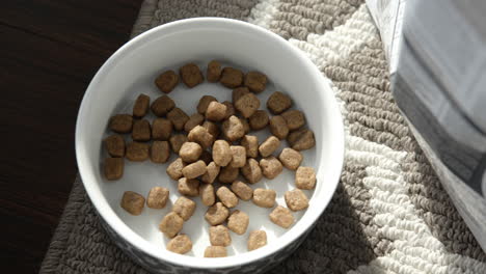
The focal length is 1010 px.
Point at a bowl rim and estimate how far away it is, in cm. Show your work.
Position in the image: (191, 259)
Edge pixels: (77, 152), (343, 152)
Size in pixels = 343 - 77 = 266 px
True size ≈ 15.0 cm
Depth = focal length · true size / size in pixels = 1010 · 15.0 / 266 = 57.0 cm
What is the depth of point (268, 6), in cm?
69.0
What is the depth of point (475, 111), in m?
0.532
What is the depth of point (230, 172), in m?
0.608
